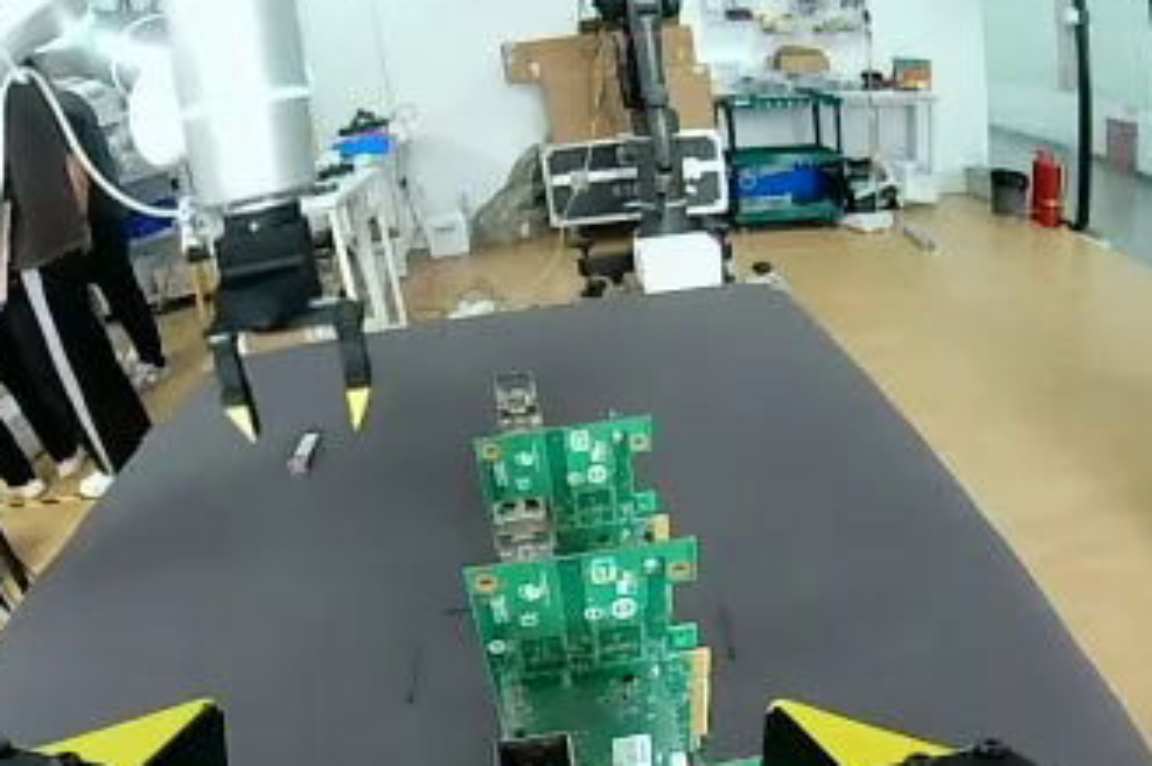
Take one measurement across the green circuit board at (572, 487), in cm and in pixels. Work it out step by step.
Physical size ~ 5.7 cm
Opposite edges: (485, 497), (634, 481)
Apparent size = sqrt((634 - 485)**2 + (497 - 481)**2) = 150 px
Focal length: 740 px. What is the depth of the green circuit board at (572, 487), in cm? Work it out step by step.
Depth = focal length * physical size / apparent size = 740 * 5.7 / 150 = 28.1 cm
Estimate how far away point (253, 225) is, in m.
0.489
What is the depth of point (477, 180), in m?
3.805
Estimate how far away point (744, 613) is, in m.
0.372
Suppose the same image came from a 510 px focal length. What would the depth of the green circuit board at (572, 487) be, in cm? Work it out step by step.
Depth = focal length * physical size / apparent size = 510 * 5.7 / 150 = 19.4 cm
